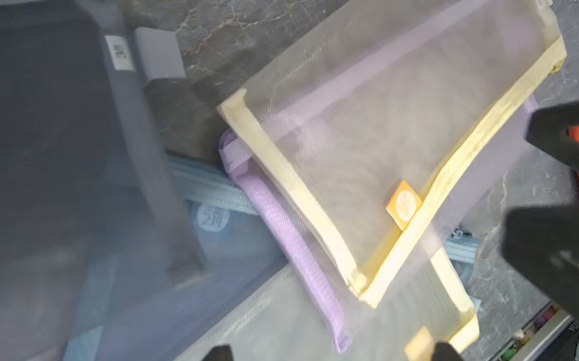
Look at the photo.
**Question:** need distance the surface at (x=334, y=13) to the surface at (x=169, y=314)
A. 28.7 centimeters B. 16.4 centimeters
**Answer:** B

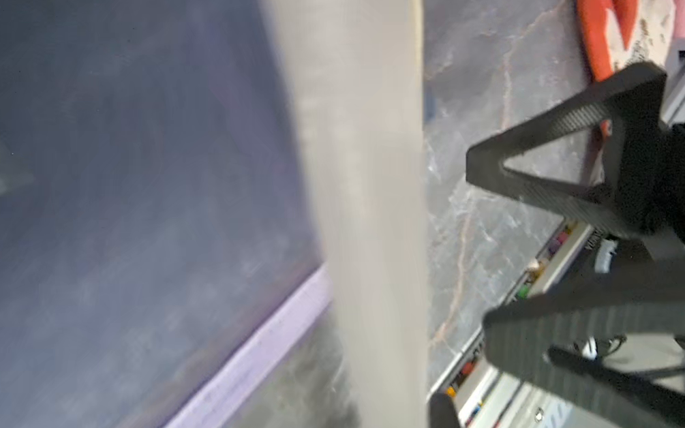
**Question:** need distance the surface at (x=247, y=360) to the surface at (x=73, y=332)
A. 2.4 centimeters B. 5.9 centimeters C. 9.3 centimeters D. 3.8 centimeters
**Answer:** B

